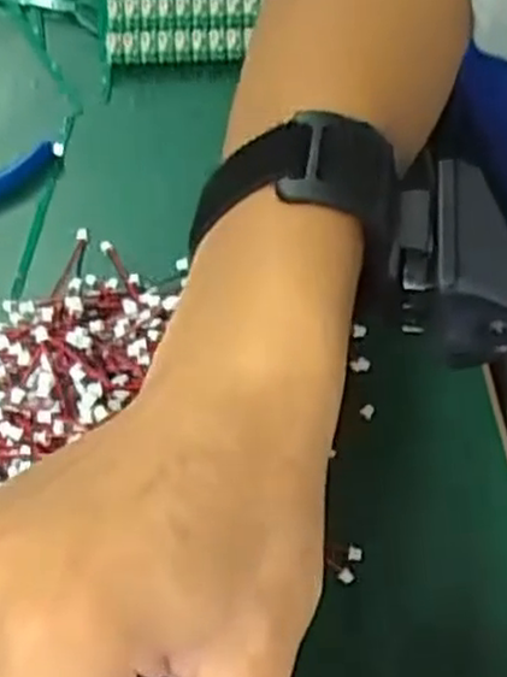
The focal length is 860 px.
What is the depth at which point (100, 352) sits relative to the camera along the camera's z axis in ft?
1.02

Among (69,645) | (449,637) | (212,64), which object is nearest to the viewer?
(69,645)

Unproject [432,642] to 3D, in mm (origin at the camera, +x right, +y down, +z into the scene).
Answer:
(70, 119, 334)

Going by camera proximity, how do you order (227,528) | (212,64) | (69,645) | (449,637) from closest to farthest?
(69,645) → (227,528) → (449,637) → (212,64)

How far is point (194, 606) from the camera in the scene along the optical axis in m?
0.17

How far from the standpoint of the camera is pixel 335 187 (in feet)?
0.77

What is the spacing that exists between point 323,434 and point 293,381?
15 mm

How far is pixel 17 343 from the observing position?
0.32 meters

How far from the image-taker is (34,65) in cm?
39.0

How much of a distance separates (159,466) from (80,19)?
278 mm

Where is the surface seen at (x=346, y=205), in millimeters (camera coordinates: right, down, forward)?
(25, -36, 234)

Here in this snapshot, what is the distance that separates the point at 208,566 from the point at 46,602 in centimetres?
3.4

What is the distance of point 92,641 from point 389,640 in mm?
200

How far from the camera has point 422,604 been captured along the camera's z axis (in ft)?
1.11

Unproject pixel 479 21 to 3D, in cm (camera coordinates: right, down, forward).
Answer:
(8.1, -11.3, 30.7)

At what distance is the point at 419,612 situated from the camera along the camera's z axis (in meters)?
0.34

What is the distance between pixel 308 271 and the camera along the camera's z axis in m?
0.22

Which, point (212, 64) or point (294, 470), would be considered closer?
point (294, 470)

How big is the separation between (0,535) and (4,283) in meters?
0.19

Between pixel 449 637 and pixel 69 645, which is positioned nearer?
pixel 69 645

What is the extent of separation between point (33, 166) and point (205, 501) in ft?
0.74

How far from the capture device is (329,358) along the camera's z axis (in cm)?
21.1
